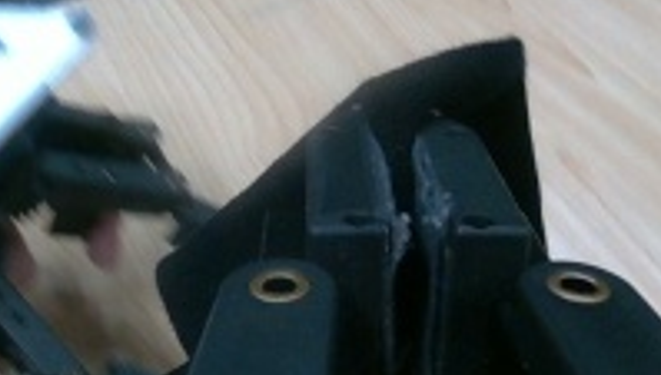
Depth reading at the spot at <609, 147>? (Unit: mm)
Answer: around 362mm
depth from camera for the spot at <456, 31>
(Unit: mm)
Answer: around 426mm
Say which is nearer to the lens: the spot at <48, 200> or the spot at <616, 94>.
Answer: the spot at <48, 200>
Distance of the spot at <579, 187> from the lens? (Unit: mm)
Answer: around 346mm
For this image, determine the depth of the spot at <61, 303>. (Unit: mm)
Answer: around 316mm
Checking: how far is the spot at <559, 117> from my camera right now? (Unit: mm)
Answer: around 377mm
